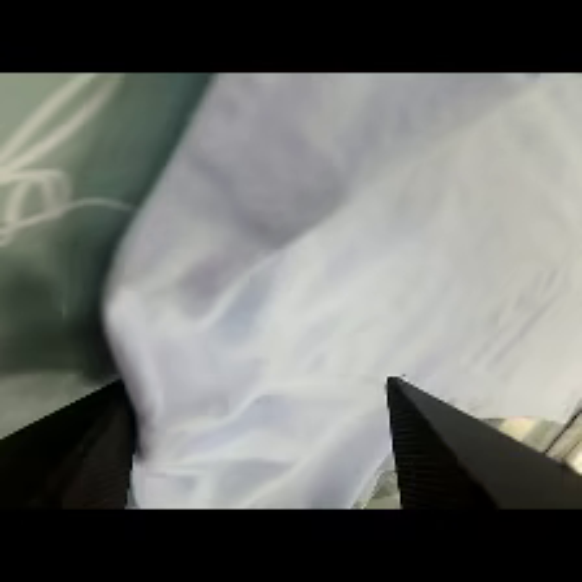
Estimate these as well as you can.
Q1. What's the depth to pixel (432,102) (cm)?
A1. 20.2 cm.

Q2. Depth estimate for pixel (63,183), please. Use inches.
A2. 5.1 in.

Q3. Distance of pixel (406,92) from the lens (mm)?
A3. 191 mm.

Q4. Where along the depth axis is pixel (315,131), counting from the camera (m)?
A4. 0.173 m.

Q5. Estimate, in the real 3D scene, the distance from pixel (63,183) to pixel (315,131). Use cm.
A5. 7.4 cm.

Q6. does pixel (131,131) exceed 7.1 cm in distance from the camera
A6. Yes.

